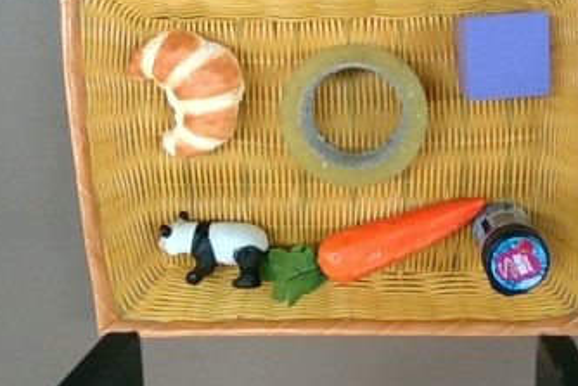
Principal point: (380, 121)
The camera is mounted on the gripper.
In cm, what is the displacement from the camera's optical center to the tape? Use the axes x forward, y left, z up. (51.8, 3.8, -3.4)
